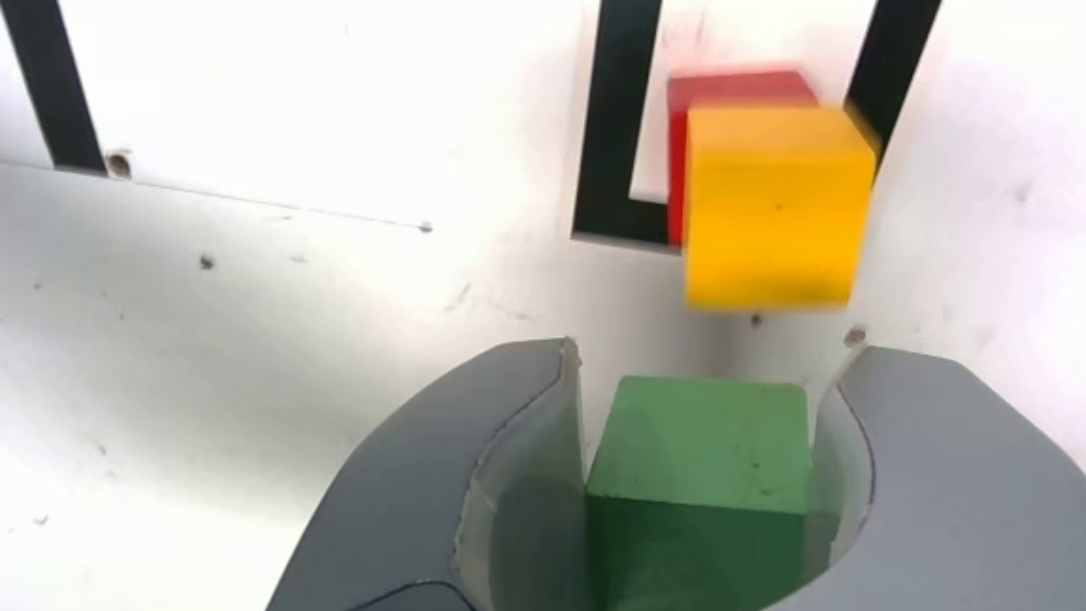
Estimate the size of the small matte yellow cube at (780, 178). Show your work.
True size ≈ 5.2 cm
Edge pixels: (780, 108), (780, 306)
Apparent size = 306 − 108 = 198 px
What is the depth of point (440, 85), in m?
0.235
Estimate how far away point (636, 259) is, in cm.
26.5
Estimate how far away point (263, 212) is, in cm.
26.7
